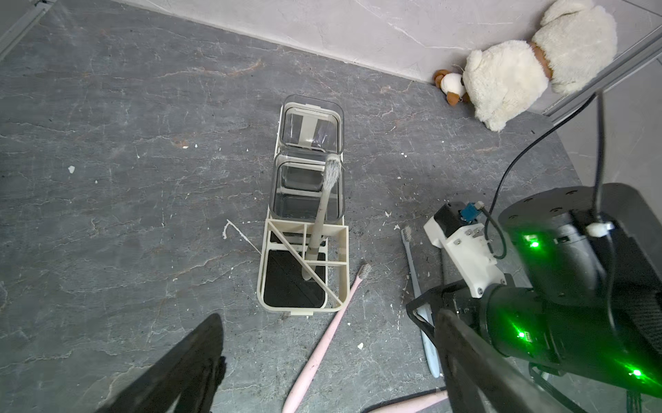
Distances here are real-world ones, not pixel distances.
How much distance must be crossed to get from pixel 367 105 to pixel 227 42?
11.75 inches

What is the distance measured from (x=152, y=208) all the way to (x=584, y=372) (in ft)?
1.45

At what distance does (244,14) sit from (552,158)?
75.8cm

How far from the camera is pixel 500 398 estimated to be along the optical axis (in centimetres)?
5.6

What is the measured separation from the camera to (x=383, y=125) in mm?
461

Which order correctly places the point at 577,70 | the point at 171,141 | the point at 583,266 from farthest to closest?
the point at 577,70
the point at 171,141
the point at 583,266

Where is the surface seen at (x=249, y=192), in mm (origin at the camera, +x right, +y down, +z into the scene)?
(-119, -8, 340)

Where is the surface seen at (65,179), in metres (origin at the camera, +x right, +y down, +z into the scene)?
(-0.332, -0.021, 0.290)

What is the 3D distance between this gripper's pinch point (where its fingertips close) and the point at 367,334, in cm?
24.0

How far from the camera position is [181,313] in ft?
0.86

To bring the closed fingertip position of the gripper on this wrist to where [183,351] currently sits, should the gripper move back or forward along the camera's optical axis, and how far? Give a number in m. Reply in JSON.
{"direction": "back", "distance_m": 0.025}

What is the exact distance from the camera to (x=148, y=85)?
0.37 meters

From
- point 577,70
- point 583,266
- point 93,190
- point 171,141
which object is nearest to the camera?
point 583,266

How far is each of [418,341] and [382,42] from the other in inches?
21.30

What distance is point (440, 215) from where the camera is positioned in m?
0.27

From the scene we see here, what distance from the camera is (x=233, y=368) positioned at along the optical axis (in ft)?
0.83

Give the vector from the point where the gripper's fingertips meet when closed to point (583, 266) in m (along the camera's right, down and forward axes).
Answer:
(0.163, -0.009, 0.054)

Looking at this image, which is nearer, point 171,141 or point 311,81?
point 171,141

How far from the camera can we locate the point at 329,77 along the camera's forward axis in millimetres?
480

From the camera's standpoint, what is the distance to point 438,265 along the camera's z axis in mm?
365

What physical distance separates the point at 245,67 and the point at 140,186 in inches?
10.54

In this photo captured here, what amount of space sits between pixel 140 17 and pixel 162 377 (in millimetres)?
596

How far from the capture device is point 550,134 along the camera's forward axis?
1.948 feet

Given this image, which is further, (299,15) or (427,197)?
(299,15)

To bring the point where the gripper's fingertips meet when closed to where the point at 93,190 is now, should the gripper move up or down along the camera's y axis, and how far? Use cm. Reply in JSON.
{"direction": "up", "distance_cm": 5.8}

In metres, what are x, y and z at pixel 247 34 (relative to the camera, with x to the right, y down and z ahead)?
(-0.180, -0.332, 0.504)

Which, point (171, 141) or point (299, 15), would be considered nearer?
point (171, 141)
